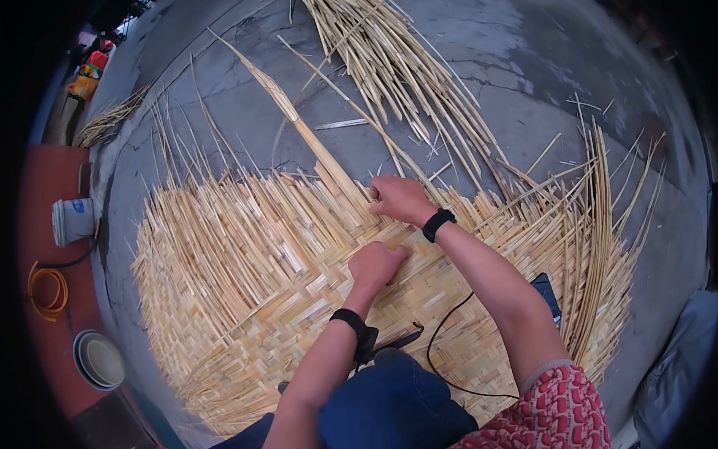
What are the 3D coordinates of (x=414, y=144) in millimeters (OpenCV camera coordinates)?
(121, -179, 487)

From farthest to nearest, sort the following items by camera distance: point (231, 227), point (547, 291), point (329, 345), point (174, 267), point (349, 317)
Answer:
1. point (174, 267)
2. point (231, 227)
3. point (547, 291)
4. point (349, 317)
5. point (329, 345)

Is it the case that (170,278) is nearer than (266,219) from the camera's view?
No

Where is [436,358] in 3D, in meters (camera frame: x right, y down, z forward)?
(0.186, 0.324, 0.478)

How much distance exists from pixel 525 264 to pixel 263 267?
2.041ft

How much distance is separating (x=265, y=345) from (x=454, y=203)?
600 millimetres

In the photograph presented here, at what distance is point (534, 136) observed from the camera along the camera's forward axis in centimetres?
43.6

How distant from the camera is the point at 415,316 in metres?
0.483

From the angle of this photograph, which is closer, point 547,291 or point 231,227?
point 547,291

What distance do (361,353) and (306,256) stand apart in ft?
0.827

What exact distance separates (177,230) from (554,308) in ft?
3.679

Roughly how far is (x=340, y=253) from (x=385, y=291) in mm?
129

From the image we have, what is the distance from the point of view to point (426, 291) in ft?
1.569

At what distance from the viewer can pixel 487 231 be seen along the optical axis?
438 mm

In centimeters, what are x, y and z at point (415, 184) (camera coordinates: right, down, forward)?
(10.4, -7.4, 42.0)

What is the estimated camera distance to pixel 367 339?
34.9 centimetres

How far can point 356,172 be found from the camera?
0.508 meters

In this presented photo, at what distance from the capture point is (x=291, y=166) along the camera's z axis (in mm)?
532

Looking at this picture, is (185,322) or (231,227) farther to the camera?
(185,322)

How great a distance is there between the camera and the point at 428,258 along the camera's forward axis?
1.556 feet

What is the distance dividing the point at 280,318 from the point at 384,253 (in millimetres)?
319

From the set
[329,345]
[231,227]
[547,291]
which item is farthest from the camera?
[231,227]

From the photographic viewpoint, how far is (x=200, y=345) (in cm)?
61.6
